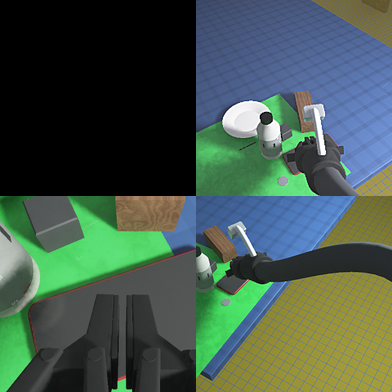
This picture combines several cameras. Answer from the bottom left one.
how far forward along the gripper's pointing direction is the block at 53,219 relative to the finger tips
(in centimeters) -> Around 8.6 centimeters
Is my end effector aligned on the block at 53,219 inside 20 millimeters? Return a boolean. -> False
